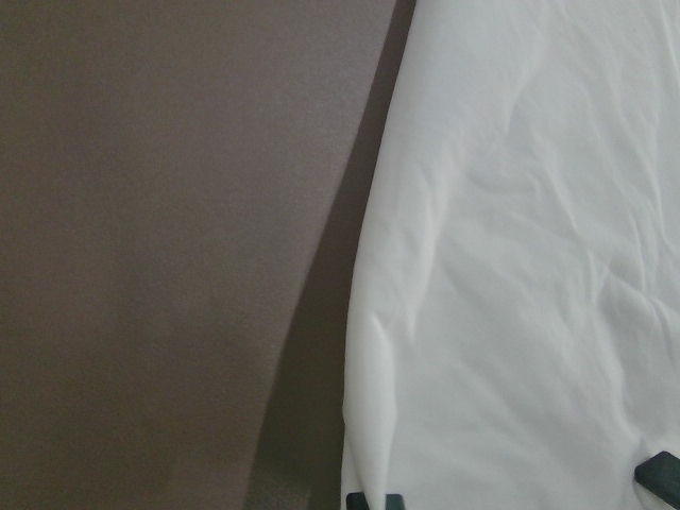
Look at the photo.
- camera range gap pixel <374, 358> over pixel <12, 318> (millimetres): 45
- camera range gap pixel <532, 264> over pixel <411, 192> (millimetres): 34
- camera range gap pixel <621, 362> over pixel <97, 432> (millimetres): 124
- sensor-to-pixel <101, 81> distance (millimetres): 146
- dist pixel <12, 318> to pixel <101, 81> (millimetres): 72
